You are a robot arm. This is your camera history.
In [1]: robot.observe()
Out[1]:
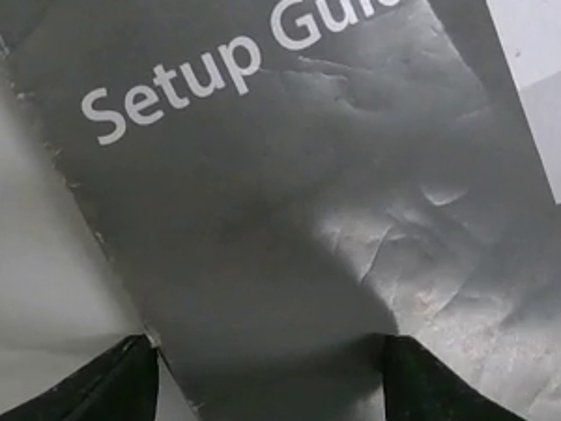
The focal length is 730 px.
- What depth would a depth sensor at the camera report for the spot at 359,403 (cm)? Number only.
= 15.6
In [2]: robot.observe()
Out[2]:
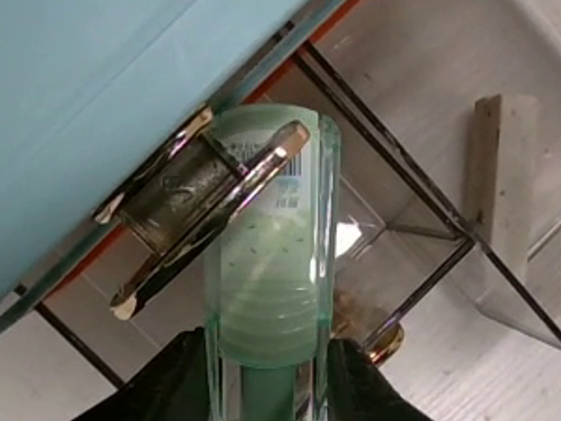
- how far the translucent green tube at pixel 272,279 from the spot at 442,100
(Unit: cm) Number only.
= 12.4
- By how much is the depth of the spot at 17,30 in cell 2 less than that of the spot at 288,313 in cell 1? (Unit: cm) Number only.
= 7.4
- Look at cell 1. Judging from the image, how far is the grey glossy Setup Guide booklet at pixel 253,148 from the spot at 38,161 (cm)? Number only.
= 4.1
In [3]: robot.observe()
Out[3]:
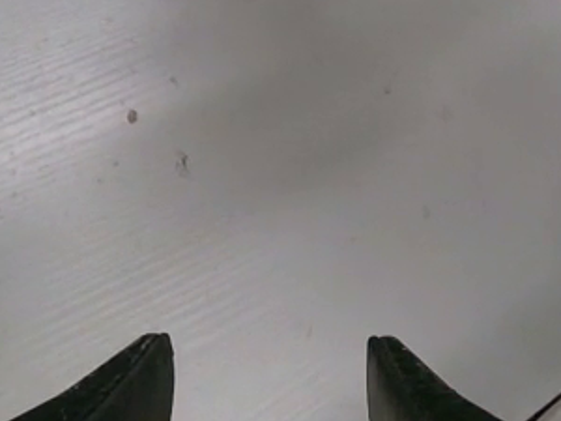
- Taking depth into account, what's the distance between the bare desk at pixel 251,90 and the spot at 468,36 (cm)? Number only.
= 12.8
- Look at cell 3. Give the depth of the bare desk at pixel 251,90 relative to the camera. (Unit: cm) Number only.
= 32.4
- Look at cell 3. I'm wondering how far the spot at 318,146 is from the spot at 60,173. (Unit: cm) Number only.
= 11.4
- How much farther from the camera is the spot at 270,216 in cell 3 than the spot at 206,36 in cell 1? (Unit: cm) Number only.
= 17.8
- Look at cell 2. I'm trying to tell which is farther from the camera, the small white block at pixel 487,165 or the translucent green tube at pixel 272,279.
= small white block
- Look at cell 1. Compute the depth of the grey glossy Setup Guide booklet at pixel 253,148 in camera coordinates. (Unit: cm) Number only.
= 14.4
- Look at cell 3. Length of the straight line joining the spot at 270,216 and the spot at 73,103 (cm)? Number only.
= 9.2
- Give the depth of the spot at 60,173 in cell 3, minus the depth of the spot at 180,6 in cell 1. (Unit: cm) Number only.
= 14.7
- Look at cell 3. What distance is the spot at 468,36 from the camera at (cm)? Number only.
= 38.1
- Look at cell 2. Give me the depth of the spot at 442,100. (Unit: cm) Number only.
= 23.1
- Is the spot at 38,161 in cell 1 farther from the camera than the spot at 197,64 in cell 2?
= Yep.
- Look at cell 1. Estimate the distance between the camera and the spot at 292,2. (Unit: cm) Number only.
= 13.9
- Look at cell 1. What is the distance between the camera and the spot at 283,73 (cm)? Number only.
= 14.2
